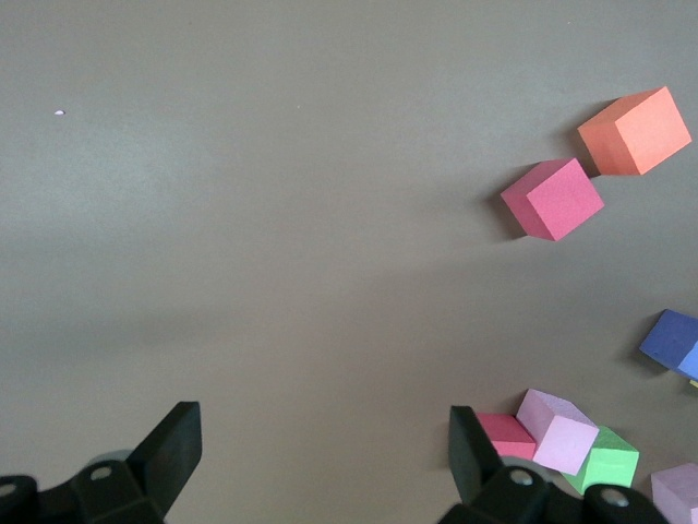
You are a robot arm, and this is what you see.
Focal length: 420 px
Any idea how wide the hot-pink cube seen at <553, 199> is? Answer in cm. 7.9 cm
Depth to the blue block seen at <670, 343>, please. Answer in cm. 48.7 cm
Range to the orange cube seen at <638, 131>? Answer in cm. 40.8 cm
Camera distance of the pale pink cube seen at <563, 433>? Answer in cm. 46.9 cm
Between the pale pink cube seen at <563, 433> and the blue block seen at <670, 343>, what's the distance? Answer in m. 0.167 m
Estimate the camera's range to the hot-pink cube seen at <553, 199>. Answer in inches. 16.3 in
